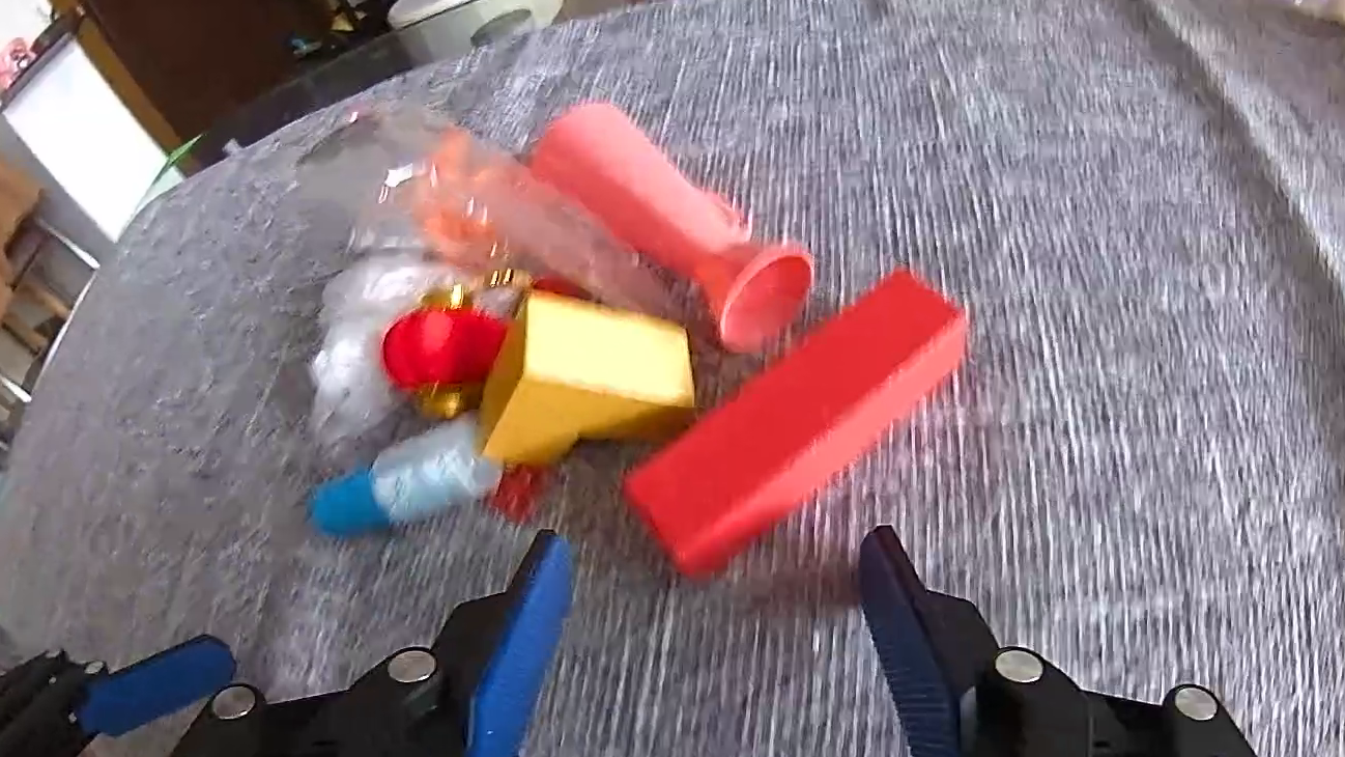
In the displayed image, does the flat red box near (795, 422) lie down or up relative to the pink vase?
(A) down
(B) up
A

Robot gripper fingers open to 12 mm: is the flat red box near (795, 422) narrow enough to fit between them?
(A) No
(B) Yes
A

